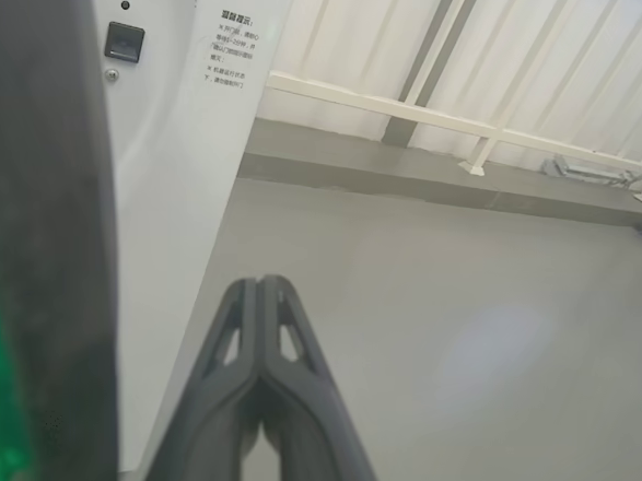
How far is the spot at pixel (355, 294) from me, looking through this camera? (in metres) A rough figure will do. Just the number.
1.00

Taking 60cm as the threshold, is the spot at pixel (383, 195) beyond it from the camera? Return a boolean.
True

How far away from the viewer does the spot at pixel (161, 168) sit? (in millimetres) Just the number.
338

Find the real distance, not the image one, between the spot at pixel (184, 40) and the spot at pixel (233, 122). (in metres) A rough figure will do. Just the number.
0.06

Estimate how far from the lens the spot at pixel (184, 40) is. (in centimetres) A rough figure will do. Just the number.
30

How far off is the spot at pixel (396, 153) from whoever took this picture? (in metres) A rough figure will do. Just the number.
1.56

